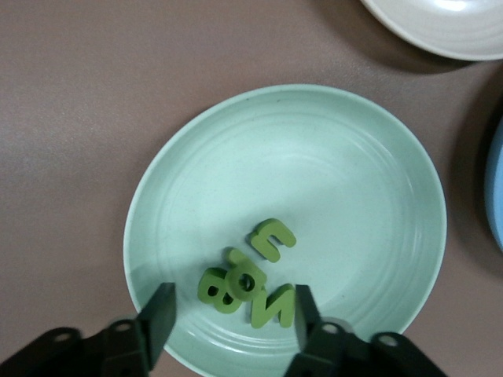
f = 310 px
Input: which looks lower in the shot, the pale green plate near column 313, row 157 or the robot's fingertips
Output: The robot's fingertips
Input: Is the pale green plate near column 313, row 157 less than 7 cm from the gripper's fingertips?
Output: No
